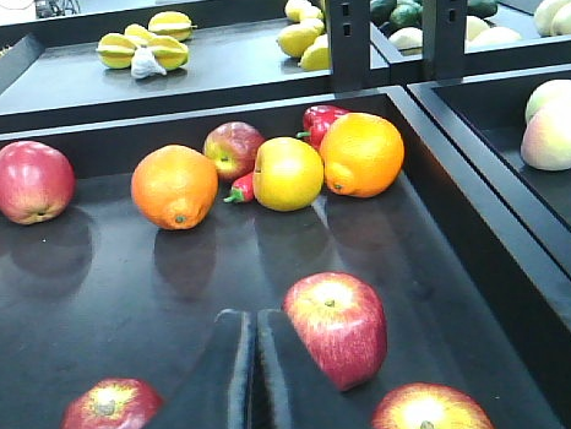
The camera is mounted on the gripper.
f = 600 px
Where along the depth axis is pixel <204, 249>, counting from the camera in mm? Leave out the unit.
620
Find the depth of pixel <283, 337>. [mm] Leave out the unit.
103
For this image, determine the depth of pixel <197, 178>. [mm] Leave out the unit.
628
